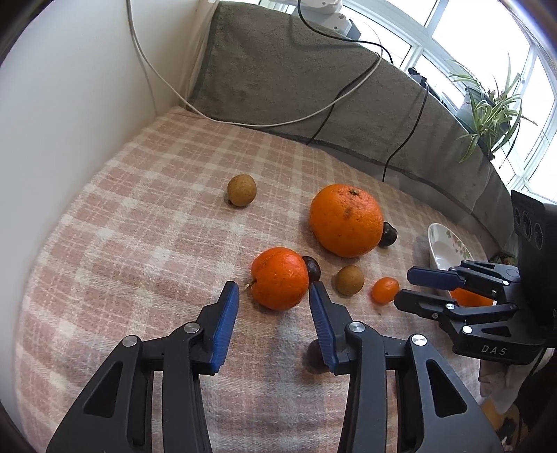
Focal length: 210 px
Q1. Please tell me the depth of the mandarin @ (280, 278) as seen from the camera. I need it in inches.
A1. approximately 4.9 in

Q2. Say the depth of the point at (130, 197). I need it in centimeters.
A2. approximately 15.6 cm

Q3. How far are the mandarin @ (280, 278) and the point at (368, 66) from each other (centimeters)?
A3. approximately 32.3 cm

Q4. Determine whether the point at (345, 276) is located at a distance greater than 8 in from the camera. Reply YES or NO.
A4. NO

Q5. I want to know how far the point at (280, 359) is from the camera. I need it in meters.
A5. approximately 0.120 m

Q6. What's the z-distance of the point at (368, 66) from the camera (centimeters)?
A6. approximately 22.5 cm

